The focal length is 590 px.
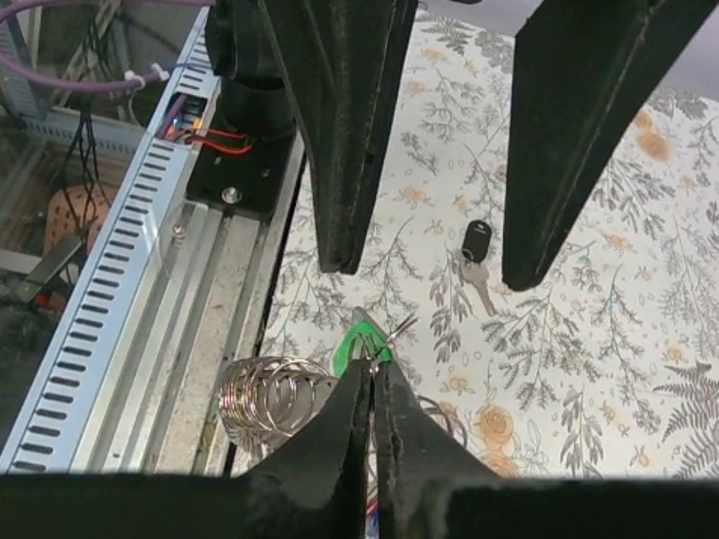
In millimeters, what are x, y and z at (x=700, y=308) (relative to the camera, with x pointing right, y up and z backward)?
(315, -36, -531)

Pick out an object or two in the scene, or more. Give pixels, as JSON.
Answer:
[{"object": "green tag", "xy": [361, 337]}]

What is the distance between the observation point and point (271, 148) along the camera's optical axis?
0.503 m

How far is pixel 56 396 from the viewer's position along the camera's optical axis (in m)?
0.377

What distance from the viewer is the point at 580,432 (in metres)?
0.442

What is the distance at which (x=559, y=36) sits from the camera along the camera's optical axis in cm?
13.4

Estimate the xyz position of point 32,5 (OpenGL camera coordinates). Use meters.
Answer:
(-0.282, 0.228, -0.526)

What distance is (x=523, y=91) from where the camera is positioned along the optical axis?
148 mm

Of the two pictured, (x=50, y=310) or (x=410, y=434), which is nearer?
(x=410, y=434)

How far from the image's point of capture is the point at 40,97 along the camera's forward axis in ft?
1.617

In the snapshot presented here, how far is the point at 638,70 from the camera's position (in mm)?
115

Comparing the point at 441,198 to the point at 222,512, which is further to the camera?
the point at 441,198

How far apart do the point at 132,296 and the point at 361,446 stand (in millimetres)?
370

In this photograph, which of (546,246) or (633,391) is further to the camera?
(633,391)

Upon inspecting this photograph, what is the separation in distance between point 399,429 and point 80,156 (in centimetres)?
45.6

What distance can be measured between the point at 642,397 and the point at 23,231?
0.493 meters

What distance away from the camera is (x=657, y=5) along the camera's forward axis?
109 millimetres

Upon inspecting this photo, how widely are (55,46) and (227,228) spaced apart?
23.4 centimetres
